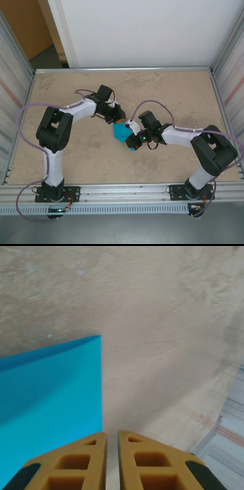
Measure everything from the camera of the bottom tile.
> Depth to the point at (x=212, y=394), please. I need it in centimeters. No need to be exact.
44
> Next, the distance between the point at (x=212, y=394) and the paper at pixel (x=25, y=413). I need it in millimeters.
418
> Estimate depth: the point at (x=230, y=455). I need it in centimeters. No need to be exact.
69
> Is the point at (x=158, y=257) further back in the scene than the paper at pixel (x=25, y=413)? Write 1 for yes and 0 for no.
1
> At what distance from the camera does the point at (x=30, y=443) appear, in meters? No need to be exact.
0.12
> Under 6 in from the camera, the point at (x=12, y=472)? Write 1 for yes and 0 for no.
1
